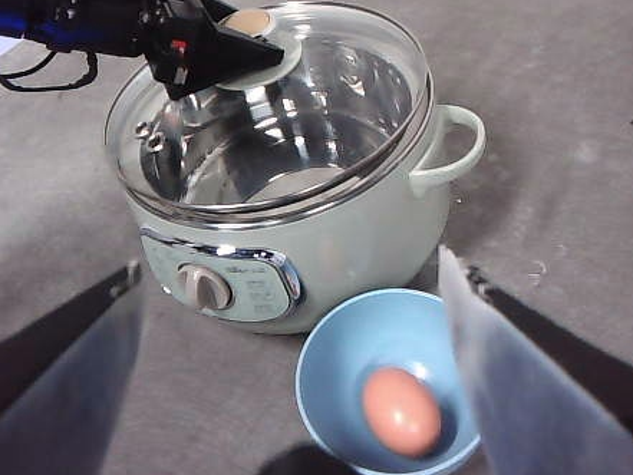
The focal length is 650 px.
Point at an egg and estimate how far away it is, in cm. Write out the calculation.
Position in the image: (401, 409)
Edges: (376, 436), (426, 386)
Apparent span = √((426 − 376)² + (436 − 386)²) = 71 px
Actual span ≈ 4.3 cm
Distance from the camera = focal length × actual span ÷ apparent span = 650 × 4.3 ÷ 71 = 39.4 cm
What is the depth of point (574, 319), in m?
0.444
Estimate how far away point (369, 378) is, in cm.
41.2
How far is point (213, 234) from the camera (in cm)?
39.4
